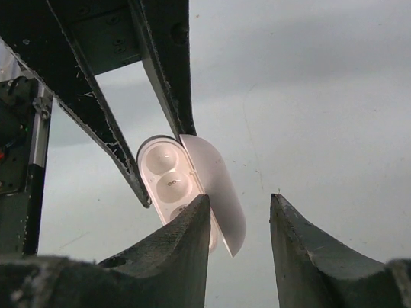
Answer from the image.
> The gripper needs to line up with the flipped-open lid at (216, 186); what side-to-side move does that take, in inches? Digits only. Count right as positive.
-0.4
